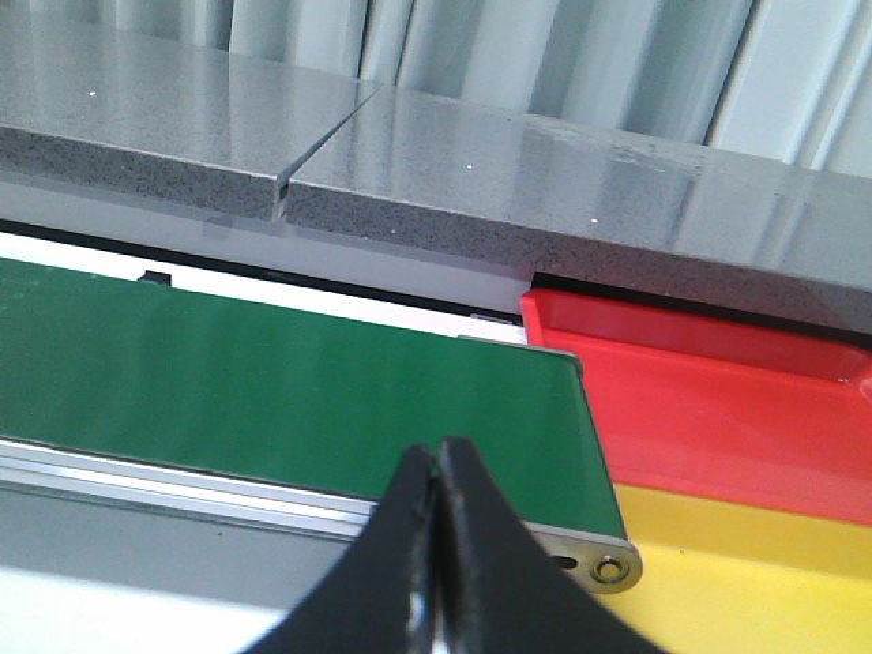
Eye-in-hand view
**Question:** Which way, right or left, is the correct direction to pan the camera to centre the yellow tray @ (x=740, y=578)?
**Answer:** right

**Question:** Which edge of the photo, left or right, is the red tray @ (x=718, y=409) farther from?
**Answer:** left

